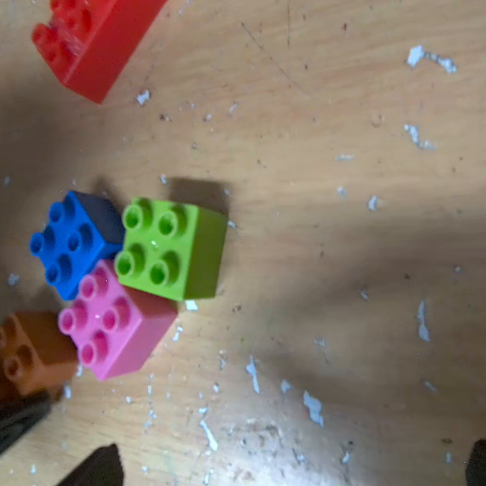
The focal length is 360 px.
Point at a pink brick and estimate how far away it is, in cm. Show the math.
Position in the image: (118, 321)
Edge pixels: (75, 301), (152, 351)
Apparent span = sqrt((152 - 75)**2 + (351 - 301)**2) = 92 px
True span ~ 3.5 cm
Distance from the camera = focal length * true span / apparent span = 360 * 3.5 / 92 = 13.7 cm
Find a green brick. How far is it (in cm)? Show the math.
Position in the image: (168, 260)
Edge pixels: (124, 242), (221, 259)
Apparent span = sqrt((221 - 124)**2 + (259 - 242)**2) = 98 px
True span ~ 3.6 cm
Distance from the camera = focal length * true span / apparent span = 360 * 3.6 / 98 = 13.2 cm
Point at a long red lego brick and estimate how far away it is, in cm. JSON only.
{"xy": [103, 14], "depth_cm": 15.4}
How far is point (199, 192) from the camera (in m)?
0.149
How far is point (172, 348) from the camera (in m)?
0.148
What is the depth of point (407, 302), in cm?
11.4
